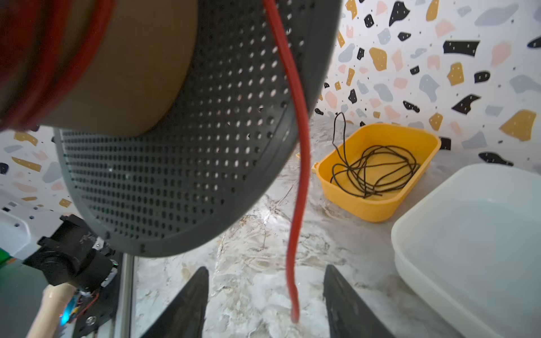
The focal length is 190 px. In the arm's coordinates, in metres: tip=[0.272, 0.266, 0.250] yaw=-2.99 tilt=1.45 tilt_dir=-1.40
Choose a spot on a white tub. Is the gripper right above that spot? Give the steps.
White tub: at (439, 210)
Spot straight below the gripper: (263, 275)
Error right in the picture: about 0.252 m
Error up in the picture: about 0.171 m
Picture right, in the arm's axes = (cos(yaw), sin(yaw)) = (cos(-2.99), sin(-2.99)) = (-0.989, -0.151)
Picture up, in the arm's axes = (-sin(yaw), cos(yaw)) = (0.151, -0.989)
Move = error right * picture right + error up * picture up = 0.252 * (-0.989, -0.151) + 0.171 * (0.151, -0.989) = (-0.223, -0.207) m
Target = tip + move = (0.272, 0.266) + (-0.223, -0.207) = (0.049, 0.059) m
Length of the move = sqrt((-0.223)^2 + (-0.207)^2) = 0.304 m
Lined up (within 0.02 m)? 0.304 >= 0.02, so no
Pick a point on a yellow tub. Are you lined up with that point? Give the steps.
Yellow tub: at (377, 210)
Spot straight below the gripper: (263, 275)
Error right in the picture: about 0.154 m
Error up in the picture: about 0.175 m
Picture right, in the arm's axes = (cos(yaw), sin(yaw)) = (cos(-2.99), sin(-2.99)) = (-0.989, -0.151)
Picture up, in the arm's axes = (-sin(yaw), cos(yaw)) = (0.151, -0.989)
Move = error right * picture right + error up * picture up = 0.154 * (-0.989, -0.151) + 0.175 * (0.151, -0.989) = (-0.126, -0.196) m
Target = tip + move = (0.272, 0.266) + (-0.126, -0.196) = (0.146, 0.070) m
Length of the move = sqrt((-0.126)^2 + (-0.196)^2) = 0.233 m
Lined up (within 0.02 m)? 0.233 >= 0.02, so no
